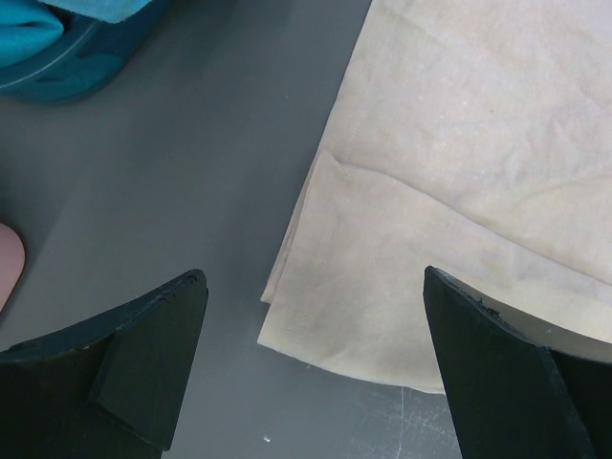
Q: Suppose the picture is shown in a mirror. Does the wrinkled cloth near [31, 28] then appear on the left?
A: no
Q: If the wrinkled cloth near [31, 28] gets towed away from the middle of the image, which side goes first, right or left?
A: left
